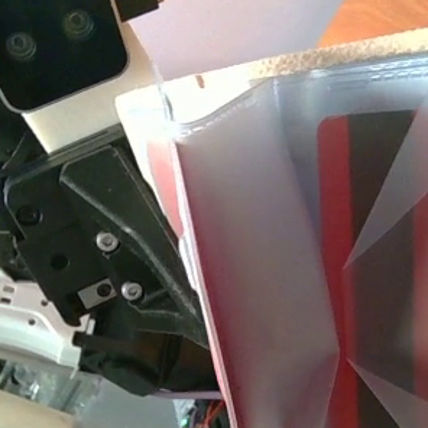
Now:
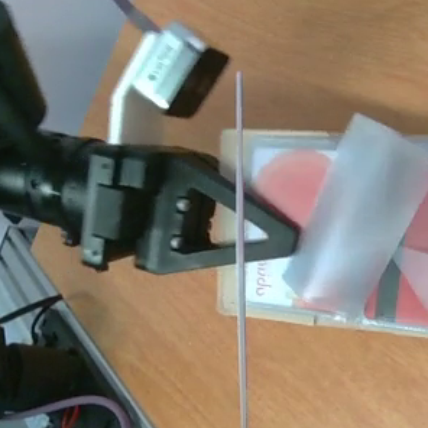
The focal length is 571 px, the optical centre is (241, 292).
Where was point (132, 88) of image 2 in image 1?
moved
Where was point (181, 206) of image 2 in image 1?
hidden
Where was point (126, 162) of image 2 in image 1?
moved
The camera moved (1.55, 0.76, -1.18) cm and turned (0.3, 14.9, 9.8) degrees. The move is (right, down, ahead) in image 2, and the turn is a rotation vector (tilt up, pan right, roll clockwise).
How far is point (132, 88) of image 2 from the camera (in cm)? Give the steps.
In image 1: it moved, so can't triangulate
Estimated depth ~ 28.9 cm
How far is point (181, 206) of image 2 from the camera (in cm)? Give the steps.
In image 1: hidden, so can't triangulate
Estimated depth ~ 30.0 cm
